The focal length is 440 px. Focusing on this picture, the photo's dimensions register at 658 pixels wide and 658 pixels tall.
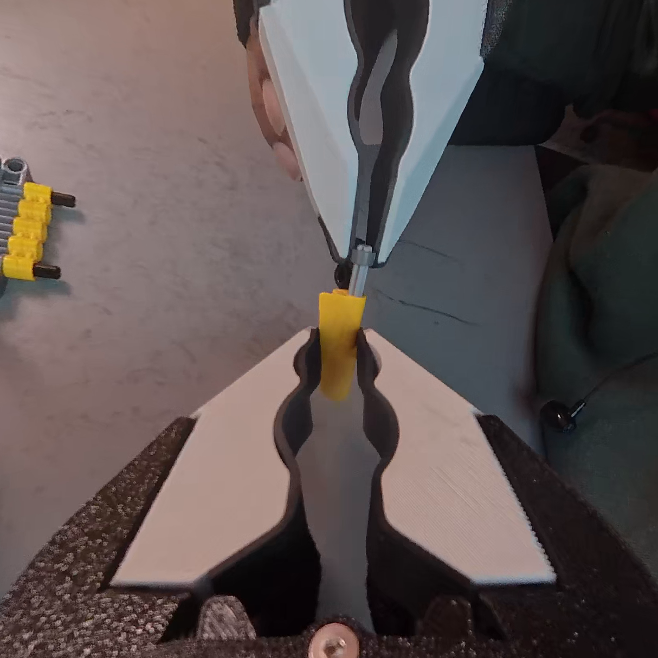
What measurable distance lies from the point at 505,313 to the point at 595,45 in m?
0.178

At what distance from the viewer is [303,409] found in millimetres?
103

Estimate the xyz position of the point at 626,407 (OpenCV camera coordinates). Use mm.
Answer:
(126, 35, 176)

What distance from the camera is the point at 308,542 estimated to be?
0.140 m

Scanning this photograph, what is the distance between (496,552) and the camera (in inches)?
2.48

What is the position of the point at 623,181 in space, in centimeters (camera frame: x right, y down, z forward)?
(17.1, -8.2, 25.7)

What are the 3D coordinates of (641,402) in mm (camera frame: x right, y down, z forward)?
(130, 32, 173)

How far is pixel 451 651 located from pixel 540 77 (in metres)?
0.326

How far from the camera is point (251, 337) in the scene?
17.6cm

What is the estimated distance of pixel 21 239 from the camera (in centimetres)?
15.8

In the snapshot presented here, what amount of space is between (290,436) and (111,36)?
8.93 inches

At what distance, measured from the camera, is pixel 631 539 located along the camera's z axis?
152 mm

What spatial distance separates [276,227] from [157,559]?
16.2cm

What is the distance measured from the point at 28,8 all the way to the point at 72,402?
0.617 ft

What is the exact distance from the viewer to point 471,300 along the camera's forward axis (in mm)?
224

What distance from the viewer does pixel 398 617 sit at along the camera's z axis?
14.0 centimetres

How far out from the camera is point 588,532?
6.6cm
